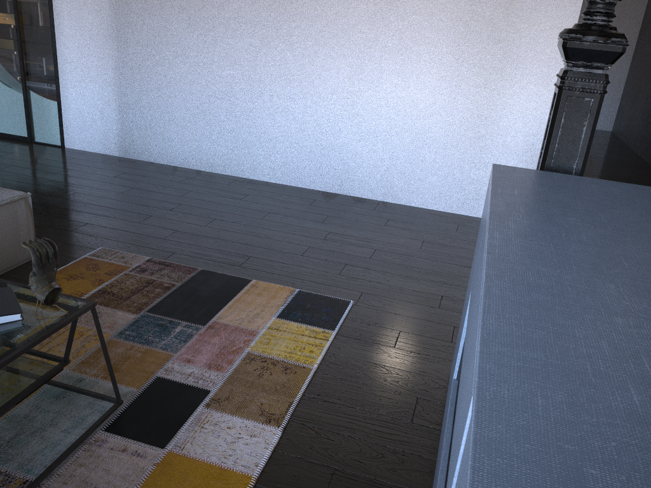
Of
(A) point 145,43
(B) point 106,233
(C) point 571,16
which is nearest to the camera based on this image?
(B) point 106,233

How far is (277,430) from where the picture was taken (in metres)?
1.82

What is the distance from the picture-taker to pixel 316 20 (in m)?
4.00

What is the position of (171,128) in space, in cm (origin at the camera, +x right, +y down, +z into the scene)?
(-126, -98, 462)

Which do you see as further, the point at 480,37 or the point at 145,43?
the point at 145,43

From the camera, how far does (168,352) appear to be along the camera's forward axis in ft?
7.10

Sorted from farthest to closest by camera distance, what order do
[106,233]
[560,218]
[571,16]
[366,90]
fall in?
1. [366,90]
2. [571,16]
3. [106,233]
4. [560,218]

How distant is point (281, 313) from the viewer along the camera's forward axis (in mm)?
2532

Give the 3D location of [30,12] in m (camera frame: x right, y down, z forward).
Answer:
(-2.43, -1.94, 4.65)

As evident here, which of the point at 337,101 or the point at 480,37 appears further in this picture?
the point at 337,101

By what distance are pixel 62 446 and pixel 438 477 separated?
3.61 feet

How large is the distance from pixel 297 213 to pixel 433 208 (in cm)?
106

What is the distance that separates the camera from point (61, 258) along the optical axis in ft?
9.43

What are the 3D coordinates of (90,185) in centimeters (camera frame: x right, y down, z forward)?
(-168, -45, 404)

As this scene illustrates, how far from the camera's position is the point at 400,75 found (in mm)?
3969

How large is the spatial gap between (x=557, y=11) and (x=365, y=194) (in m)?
1.77

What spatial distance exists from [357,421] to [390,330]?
26.0 inches

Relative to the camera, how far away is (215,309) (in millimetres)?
2516

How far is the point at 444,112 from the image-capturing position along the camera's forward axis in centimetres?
397

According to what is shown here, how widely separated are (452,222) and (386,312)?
1541 millimetres

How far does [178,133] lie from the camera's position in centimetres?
462

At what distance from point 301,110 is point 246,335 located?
2.38 meters
